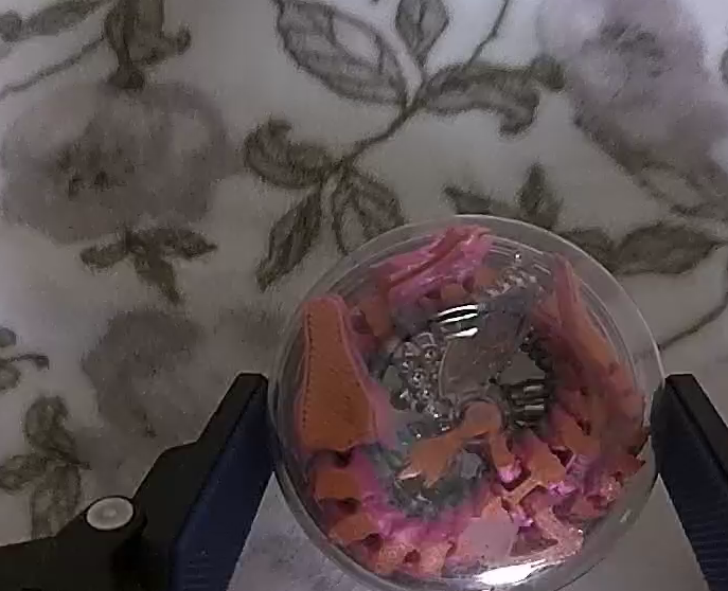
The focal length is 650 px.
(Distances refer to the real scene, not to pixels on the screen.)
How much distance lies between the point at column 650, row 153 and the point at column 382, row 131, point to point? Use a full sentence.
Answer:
The 3D distance between the point at column 650, row 153 and the point at column 382, row 131 comes to 8.0 cm.
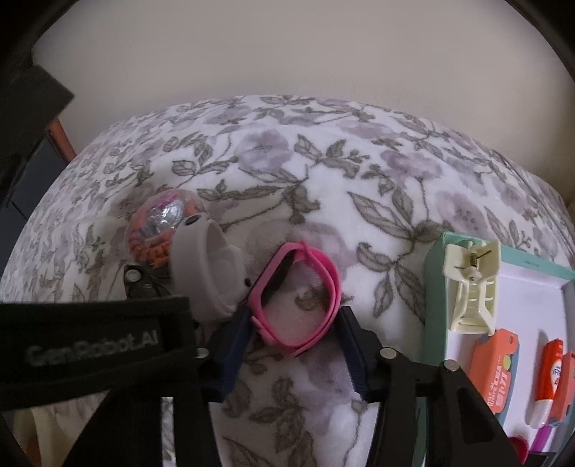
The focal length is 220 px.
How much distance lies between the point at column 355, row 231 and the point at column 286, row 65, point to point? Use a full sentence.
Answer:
The 3D distance between the point at column 355, row 231 and the point at column 286, row 65 comes to 32.7 cm.
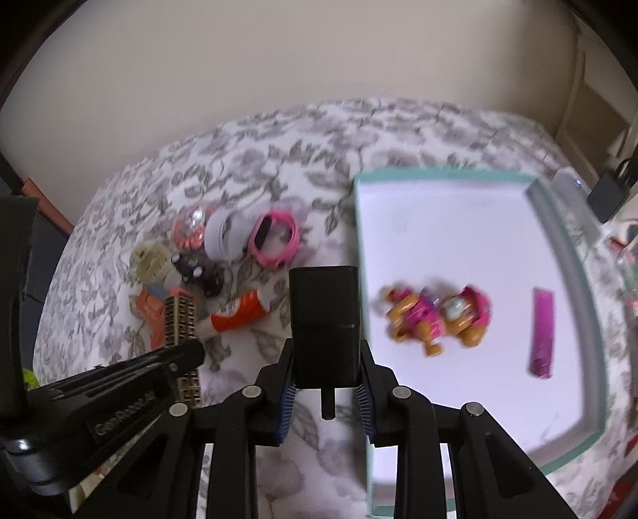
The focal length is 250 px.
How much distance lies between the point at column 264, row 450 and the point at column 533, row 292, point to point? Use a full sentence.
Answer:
The 3D distance between the point at column 264, row 450 and the point at column 533, row 292 comes to 27.6 cm.
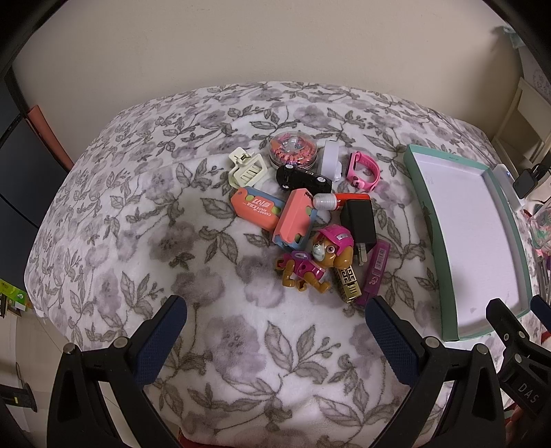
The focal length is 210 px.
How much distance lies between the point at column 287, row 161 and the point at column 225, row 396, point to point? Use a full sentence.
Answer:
The 3D distance between the point at column 287, row 161 and the point at column 225, row 396 comes to 29.3 cm.
